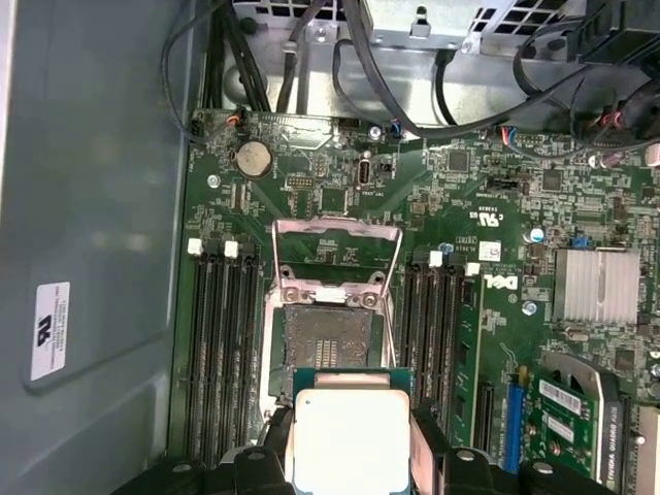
Prompt: Is pixel x=571, y=76 farther from the camera than pixel x=101, y=62?
Response: Yep

Prompt: Does pixel x=330, y=33 fall at a range of less than 20 inches from the camera?
Response: Yep

Prompt: Find which of pixel x=64, y=283 and pixel x=501, y=413 lies farther from the camera.
Response: Pixel x=501, y=413

